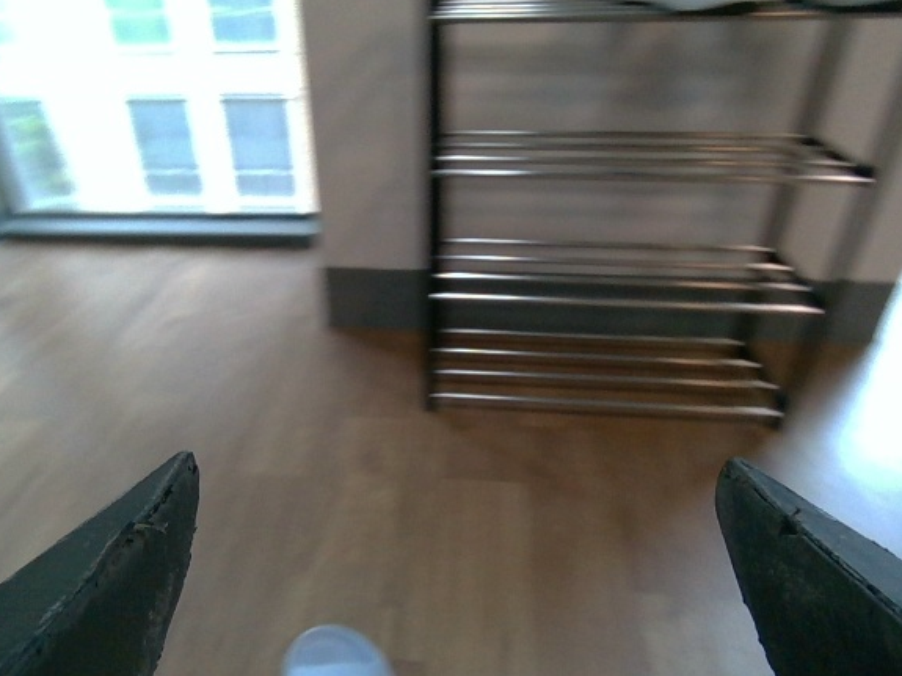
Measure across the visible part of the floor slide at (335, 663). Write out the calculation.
True span ≈ 10.2 cm
Edges: (283, 663), (388, 663)
Span in the image = 388 − 283 = 105 px
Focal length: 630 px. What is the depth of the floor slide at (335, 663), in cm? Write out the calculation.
Distance from the camera = focal length × true span / span in the image = 630 × 10.2 / 105 = 61.2 cm
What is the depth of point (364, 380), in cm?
98.1
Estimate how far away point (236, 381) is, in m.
0.983
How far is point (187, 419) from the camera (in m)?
0.905
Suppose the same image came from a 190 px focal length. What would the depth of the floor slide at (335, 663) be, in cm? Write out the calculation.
Distance from the camera = focal length × true span / span in the image = 190 × 10.2 / 105 = 18.5 cm
